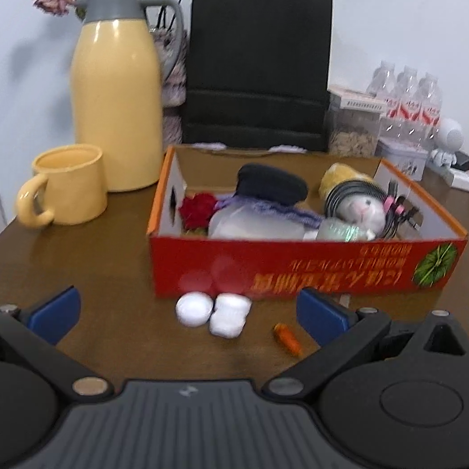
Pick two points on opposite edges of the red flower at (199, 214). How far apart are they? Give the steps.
Real size ≈ 4.5 cm
Edge pixels: (197, 192), (201, 229)
Apparent size = √((201 − 197)² + (229 − 192)²) = 37 px
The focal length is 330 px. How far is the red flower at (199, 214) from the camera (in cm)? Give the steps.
Distance from the camera = focal length × real size / apparent size = 330 × 4.5 / 37 = 40.1 cm
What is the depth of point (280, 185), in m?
0.31
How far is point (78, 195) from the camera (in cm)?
38.8
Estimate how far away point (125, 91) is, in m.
0.42
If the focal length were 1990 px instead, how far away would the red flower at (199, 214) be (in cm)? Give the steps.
Distance from the camera = focal length × real size / apparent size = 1990 × 4.5 / 37 = 242.0 cm
